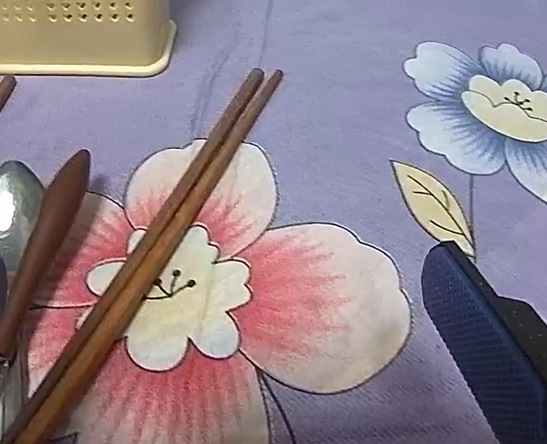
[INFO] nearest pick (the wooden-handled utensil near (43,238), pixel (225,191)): The wooden-handled utensil near (43,238).
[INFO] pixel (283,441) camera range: 15.9 centimetres.
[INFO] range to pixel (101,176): 22.5 centimetres.
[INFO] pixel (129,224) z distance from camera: 21.1 centimetres.
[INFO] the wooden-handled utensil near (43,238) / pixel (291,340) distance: 9.7 centimetres.
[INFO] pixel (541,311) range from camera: 19.1 centimetres.
